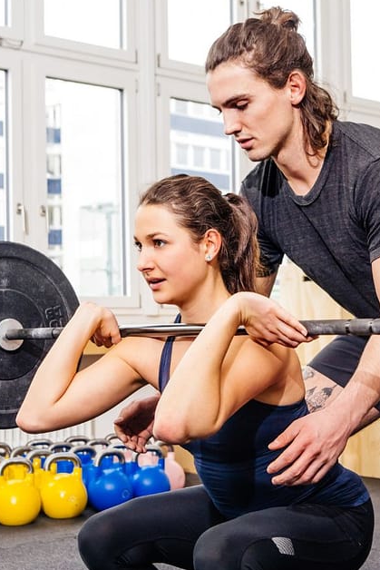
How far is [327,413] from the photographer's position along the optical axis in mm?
1516

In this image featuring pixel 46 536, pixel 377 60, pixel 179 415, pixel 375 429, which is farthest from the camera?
pixel 377 60

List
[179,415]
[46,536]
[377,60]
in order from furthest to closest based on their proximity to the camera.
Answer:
[377,60] → [46,536] → [179,415]

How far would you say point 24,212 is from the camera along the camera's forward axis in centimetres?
468

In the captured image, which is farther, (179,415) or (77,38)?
(77,38)

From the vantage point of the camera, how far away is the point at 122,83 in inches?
199

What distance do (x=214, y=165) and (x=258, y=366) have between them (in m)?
3.95

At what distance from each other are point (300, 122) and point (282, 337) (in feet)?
1.80

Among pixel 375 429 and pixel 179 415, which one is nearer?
pixel 179 415

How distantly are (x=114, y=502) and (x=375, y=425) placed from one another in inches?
55.5

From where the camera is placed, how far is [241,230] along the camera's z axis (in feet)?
5.73

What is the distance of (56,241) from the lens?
4.82 m

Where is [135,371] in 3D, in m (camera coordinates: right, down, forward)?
(-0.10, 0.16, 1.72)

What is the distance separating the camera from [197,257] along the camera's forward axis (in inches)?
65.0

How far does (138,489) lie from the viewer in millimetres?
3846

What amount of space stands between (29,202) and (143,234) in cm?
316

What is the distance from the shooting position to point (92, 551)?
5.38 ft

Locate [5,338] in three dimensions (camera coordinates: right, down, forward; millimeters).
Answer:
(-402, 117, 2117)

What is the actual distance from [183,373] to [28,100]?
11.6ft

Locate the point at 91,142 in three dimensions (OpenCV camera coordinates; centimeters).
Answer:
(-51, -73, 504)

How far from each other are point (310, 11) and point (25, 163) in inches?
84.5

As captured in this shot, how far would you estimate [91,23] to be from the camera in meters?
5.07

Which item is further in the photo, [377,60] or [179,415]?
[377,60]
